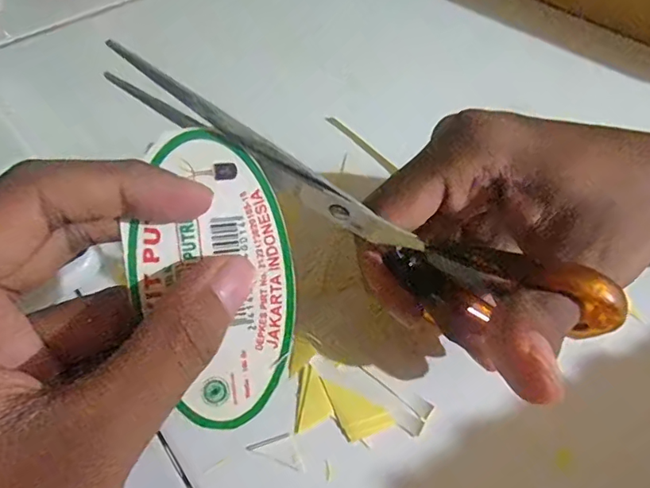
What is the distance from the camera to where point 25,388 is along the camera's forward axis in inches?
4.58

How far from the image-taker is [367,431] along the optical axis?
0.661 feet

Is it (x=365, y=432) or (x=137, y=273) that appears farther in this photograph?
(x=365, y=432)

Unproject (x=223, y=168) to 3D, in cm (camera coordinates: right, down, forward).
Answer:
(-3.0, -2.2, 14.8)

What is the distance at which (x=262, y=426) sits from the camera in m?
0.201

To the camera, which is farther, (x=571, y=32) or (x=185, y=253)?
(x=571, y=32)

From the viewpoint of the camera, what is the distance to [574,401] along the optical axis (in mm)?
212

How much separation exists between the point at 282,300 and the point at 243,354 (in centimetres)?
1.9

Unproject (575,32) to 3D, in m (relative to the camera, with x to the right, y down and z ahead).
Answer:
(0.179, -0.152, 0.361)

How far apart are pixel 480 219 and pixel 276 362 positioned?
0.083 meters

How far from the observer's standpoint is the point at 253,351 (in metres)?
0.148

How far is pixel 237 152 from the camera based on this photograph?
14.9 centimetres

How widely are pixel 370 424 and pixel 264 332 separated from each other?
0.259 ft

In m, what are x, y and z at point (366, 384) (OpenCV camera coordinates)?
(0.017, 0.059, 0.211)

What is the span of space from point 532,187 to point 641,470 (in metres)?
0.126

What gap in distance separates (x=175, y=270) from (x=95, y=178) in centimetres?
3.6

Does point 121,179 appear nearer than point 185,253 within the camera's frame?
Yes

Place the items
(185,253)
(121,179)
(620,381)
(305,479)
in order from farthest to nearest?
1. (620,381)
2. (305,479)
3. (185,253)
4. (121,179)

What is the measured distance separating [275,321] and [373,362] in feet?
0.267

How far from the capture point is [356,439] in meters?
0.200

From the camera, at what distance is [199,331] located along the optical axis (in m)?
0.130

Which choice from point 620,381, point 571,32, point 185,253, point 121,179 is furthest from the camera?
point 571,32

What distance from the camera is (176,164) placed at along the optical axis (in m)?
0.145
